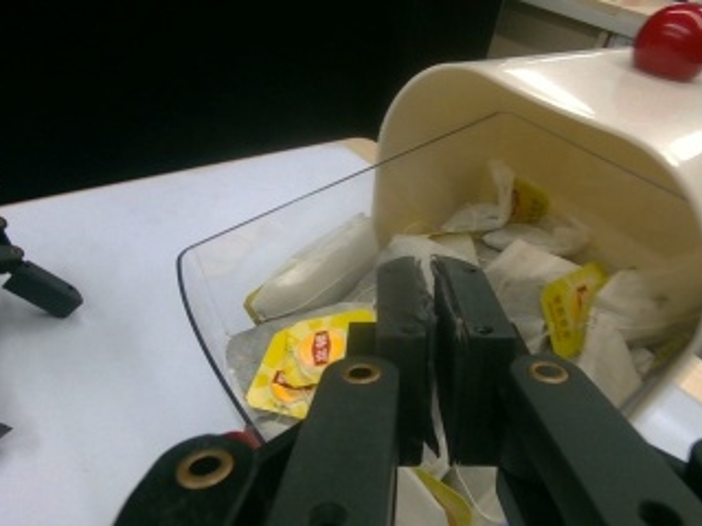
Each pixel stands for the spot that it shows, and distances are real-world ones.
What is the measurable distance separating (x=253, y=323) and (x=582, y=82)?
13.9 centimetres

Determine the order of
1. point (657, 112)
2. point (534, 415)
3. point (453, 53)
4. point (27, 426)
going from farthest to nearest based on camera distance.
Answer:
point (453, 53) > point (27, 426) > point (657, 112) > point (534, 415)

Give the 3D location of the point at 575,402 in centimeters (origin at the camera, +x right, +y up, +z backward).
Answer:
(3.0, -1.9, -6.2)

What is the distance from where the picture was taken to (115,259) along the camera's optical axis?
0.37 metres

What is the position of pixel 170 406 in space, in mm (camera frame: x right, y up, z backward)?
(-104, -83, -282)

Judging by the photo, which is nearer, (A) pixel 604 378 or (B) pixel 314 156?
(A) pixel 604 378

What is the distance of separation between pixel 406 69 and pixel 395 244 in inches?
43.27

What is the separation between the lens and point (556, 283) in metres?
0.16

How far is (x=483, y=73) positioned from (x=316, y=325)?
100mm

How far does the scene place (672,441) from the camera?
293 millimetres

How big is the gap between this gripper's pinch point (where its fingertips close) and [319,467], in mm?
64

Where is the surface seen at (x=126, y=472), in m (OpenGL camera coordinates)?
(-0.115, -0.107, -0.250)

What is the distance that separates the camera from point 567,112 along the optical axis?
12.0 cm

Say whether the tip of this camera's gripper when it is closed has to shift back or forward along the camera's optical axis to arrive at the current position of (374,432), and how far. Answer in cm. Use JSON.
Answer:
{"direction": "back", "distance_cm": 5.4}

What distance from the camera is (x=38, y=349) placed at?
11.96 inches

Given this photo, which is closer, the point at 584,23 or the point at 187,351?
the point at 187,351

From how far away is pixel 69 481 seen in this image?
24.4 cm

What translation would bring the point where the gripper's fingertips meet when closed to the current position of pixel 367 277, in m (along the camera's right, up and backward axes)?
(-0.009, 0.001, -0.085)

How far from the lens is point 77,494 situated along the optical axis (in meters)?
0.24

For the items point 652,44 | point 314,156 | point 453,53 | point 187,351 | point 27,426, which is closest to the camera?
point 652,44

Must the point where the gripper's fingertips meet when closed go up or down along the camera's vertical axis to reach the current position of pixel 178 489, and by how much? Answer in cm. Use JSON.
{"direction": "down", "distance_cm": 1.8}

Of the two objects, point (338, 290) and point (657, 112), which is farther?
point (338, 290)

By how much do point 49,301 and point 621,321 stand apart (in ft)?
1.06

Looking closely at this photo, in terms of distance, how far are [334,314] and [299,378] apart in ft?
0.11

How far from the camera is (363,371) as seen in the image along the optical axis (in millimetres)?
73

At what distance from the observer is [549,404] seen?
0.202ft

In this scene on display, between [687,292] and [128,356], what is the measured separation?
0.30 metres
